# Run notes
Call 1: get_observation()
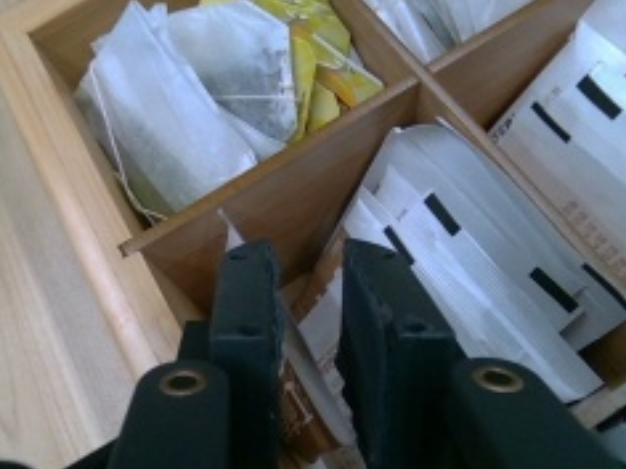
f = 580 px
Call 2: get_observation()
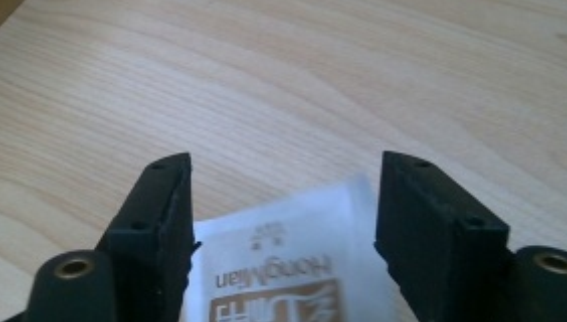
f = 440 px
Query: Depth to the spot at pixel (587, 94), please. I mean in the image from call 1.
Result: 117 mm
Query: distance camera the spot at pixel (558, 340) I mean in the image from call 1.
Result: 110 mm
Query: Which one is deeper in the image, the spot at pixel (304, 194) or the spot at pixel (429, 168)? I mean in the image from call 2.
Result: The spot at pixel (304, 194)
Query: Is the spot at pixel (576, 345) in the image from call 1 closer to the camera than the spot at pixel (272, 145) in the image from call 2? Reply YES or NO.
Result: YES
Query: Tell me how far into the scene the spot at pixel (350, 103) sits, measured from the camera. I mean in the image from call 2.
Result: 177 mm
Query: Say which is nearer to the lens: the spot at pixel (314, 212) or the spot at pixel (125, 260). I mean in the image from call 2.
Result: The spot at pixel (125, 260)
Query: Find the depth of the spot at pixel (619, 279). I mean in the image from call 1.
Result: 108 mm
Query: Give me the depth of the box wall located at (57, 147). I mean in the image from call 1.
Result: 124 mm
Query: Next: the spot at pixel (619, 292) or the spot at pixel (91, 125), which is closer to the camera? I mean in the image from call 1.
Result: The spot at pixel (619, 292)
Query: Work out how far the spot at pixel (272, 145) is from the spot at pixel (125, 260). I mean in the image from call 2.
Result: 105 mm
